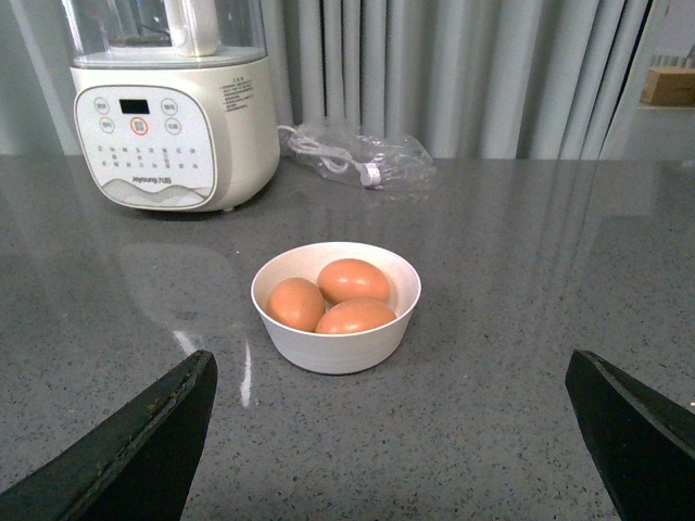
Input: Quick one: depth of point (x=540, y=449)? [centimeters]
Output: Point (x=540, y=449) lies at roughly 24 cm from the camera.
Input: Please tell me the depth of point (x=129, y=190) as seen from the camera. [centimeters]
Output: The distance between the lens and point (x=129, y=190) is 48 cm.
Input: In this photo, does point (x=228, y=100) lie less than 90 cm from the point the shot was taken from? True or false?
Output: true
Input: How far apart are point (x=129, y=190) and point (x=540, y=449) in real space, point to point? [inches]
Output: The 3D distance between point (x=129, y=190) and point (x=540, y=449) comes to 18 in.
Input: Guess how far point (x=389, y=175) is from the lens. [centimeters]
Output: Point (x=389, y=175) appears at a camera distance of 59 cm.
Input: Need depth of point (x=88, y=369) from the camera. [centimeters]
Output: Point (x=88, y=369) has a depth from the camera of 30 cm.
